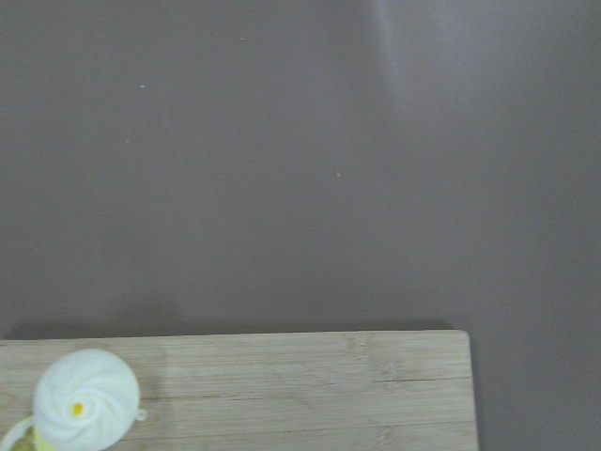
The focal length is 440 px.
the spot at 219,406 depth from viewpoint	295mm
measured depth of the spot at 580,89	394mm
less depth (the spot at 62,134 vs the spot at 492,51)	The spot at 62,134
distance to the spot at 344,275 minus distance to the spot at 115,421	78mm
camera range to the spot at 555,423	343mm
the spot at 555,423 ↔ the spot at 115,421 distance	324mm
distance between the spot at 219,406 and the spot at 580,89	407mm
